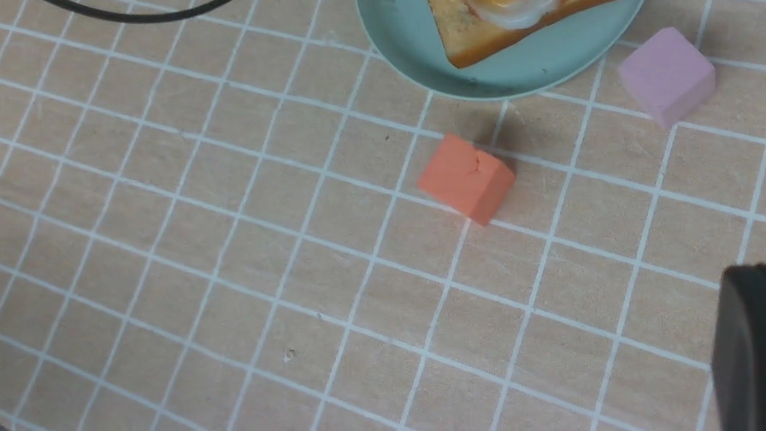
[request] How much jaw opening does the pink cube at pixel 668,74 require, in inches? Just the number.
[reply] 1.6
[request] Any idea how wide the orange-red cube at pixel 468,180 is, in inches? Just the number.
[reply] 1.8
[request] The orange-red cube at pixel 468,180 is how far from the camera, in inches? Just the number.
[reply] 16.3
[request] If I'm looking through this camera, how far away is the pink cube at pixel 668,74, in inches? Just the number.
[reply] 15.7
